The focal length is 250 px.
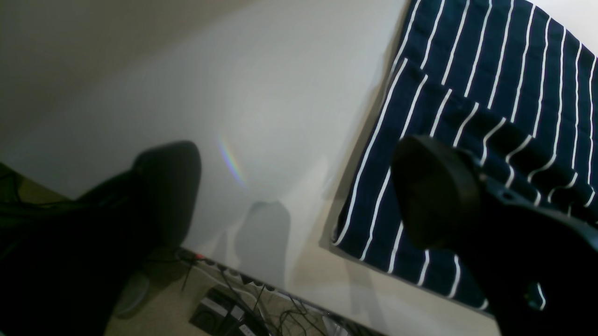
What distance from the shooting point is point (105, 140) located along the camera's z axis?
0.625ft

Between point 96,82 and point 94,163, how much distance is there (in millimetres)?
65

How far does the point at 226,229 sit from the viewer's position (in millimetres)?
189

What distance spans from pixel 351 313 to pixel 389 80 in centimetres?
20.1

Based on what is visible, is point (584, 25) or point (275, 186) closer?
point (275, 186)

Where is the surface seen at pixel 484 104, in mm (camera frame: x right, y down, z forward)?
(175, -64, 245)

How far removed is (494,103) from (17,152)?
15.93 inches

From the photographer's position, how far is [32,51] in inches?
7.52

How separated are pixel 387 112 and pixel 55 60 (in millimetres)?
272

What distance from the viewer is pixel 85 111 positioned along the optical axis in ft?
0.630

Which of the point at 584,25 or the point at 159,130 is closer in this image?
the point at 159,130

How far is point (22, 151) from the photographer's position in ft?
0.590

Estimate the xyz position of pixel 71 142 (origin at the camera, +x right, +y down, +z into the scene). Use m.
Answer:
(-0.173, -0.021, 0.187)

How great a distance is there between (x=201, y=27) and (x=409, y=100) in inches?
7.78

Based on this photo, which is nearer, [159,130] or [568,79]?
[159,130]

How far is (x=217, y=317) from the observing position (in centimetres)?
76.9

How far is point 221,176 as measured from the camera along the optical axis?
0.646ft

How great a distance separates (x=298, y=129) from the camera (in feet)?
0.702

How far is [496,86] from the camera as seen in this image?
0.255m

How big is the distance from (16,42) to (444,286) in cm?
38.0

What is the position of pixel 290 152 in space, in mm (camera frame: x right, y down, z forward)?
(-11, -15, 208)
